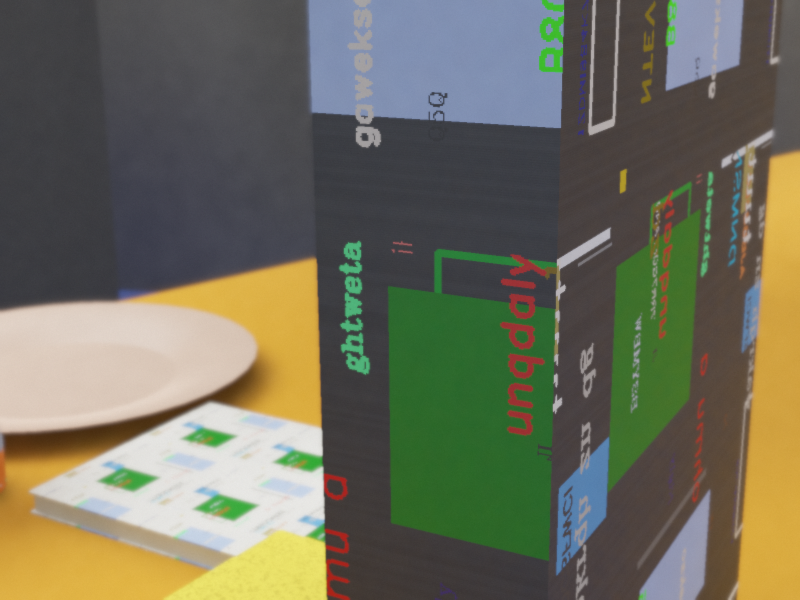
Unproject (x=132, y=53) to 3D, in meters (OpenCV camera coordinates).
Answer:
(-0.703, -0.648, 3.179)

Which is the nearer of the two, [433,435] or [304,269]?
[433,435]

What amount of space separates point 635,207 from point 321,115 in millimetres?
82

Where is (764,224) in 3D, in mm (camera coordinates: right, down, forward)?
(133, -27, 440)

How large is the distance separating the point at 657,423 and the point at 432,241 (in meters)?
0.111

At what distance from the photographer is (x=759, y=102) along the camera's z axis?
1.336ft

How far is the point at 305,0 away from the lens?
9.986 ft

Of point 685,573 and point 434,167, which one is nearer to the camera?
point 434,167

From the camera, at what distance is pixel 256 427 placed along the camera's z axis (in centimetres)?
66.8

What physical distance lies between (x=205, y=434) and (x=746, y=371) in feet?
1.053

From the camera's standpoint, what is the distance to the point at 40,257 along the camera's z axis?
2258 mm

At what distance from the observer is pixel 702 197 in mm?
356

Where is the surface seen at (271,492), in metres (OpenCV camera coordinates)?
(-0.063, 0.094, 0.588)

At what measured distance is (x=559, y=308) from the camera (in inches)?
10.26

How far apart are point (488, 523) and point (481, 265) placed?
0.062 metres

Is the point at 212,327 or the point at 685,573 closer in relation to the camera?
the point at 685,573

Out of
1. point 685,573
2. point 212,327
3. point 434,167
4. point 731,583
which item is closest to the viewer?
point 434,167

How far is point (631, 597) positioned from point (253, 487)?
0.941 feet

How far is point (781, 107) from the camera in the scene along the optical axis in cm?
287.5

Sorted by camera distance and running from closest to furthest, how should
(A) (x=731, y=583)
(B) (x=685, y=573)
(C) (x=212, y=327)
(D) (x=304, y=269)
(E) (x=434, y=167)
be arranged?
(E) (x=434, y=167)
(B) (x=685, y=573)
(A) (x=731, y=583)
(C) (x=212, y=327)
(D) (x=304, y=269)

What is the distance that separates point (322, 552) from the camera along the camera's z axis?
1.537ft

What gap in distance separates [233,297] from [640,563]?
2.137 ft

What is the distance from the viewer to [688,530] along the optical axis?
39.4 cm
